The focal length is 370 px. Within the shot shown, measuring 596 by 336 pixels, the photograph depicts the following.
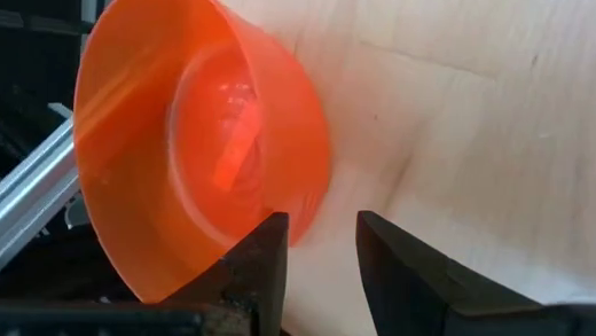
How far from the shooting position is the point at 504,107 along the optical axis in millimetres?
108

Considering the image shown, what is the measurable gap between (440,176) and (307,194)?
1.83 inches

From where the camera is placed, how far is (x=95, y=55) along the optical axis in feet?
0.471

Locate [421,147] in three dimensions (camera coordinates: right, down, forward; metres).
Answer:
(0.040, -0.007, 0.124)

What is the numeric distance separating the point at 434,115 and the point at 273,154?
5.3 centimetres

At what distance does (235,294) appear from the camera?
2.37 inches

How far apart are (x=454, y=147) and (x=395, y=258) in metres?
0.056

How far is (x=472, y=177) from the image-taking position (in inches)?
4.55

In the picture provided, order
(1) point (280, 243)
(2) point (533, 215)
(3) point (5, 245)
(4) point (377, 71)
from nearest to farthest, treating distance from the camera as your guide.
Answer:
(1) point (280, 243) < (2) point (533, 215) < (4) point (377, 71) < (3) point (5, 245)

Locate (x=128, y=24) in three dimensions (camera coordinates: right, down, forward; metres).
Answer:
(-0.066, -0.056, 0.140)

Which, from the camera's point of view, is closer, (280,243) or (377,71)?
(280,243)

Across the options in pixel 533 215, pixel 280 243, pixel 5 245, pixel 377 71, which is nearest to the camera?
pixel 280 243

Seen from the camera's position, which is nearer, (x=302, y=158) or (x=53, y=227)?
(x=302, y=158)

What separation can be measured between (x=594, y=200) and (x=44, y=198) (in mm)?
203

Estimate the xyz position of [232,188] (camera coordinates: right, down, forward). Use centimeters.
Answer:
(-3.1, 1.0, 17.2)

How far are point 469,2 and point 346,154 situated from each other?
6.2cm

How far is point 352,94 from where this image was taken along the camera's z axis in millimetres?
136

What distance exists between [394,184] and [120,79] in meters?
0.121

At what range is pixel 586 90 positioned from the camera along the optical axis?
96mm

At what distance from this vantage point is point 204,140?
0.175 m

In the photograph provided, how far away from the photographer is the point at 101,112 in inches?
6.16

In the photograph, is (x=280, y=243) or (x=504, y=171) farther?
(x=504, y=171)

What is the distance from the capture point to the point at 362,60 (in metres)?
0.132
